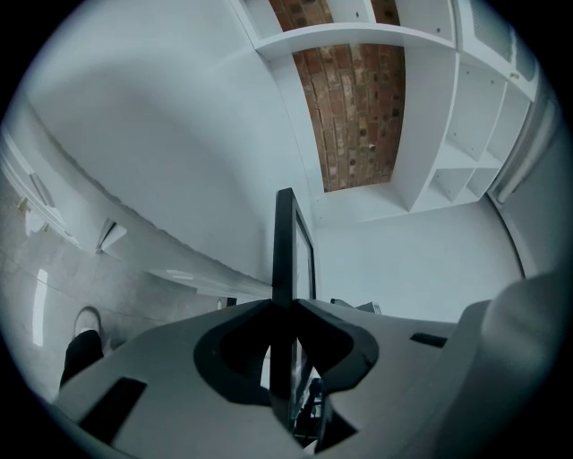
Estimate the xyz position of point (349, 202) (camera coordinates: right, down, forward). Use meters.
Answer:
(0.359, -0.160, 0.720)

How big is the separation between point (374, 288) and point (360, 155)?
0.747m

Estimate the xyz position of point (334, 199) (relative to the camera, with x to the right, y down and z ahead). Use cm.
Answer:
(28.4, -18.2, 76.4)

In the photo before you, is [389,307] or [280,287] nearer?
[280,287]

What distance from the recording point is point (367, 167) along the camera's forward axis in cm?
71.6

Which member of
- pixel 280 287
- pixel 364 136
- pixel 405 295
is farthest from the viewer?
pixel 405 295

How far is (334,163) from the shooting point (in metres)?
0.718

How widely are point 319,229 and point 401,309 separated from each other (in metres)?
0.745

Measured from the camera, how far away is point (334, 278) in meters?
0.671

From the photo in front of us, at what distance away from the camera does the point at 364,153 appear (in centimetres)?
64.1

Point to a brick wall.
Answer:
[353,99]

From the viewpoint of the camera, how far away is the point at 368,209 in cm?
66.0

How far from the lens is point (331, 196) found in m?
0.778

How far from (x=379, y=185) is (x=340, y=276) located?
1.922ft

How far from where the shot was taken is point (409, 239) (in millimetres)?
595

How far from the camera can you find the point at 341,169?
2.467ft

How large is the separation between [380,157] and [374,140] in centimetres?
12.4
